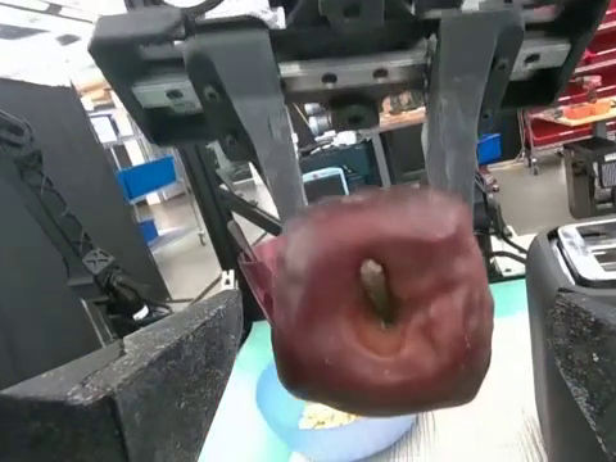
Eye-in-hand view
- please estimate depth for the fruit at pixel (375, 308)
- 9.1 centimetres
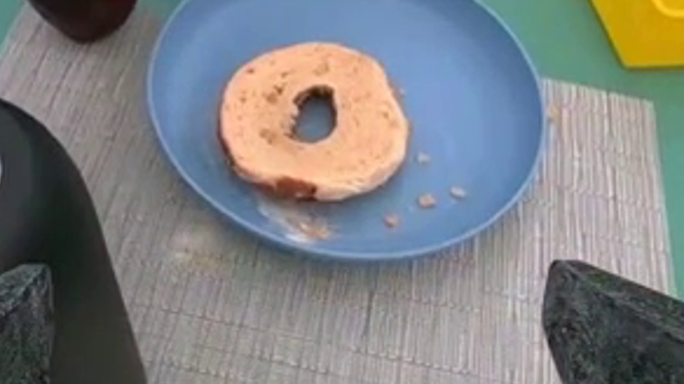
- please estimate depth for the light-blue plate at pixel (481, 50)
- 41.9 centimetres
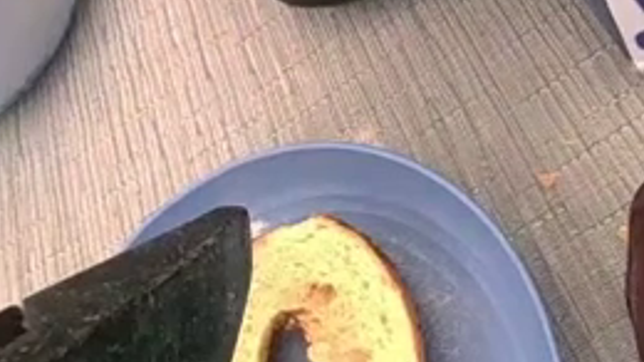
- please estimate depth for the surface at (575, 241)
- 25.4 centimetres
